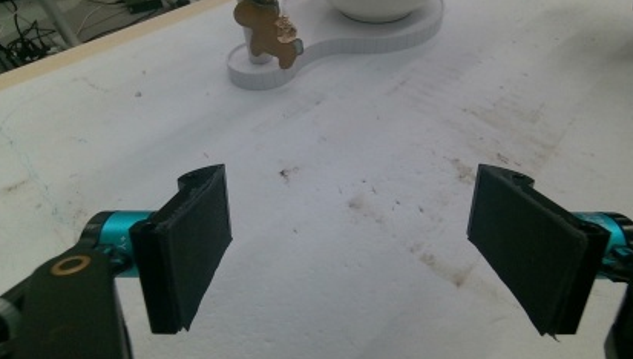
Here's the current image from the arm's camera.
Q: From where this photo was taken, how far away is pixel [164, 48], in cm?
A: Approx. 32.8 cm
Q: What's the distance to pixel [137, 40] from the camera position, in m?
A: Approx. 0.339 m
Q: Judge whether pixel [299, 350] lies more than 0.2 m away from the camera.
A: Nope
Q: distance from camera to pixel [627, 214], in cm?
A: Approx. 19.1 cm
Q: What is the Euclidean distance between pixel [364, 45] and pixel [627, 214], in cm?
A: Approx. 22.9 cm
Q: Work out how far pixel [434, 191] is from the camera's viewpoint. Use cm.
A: Approx. 20.5 cm
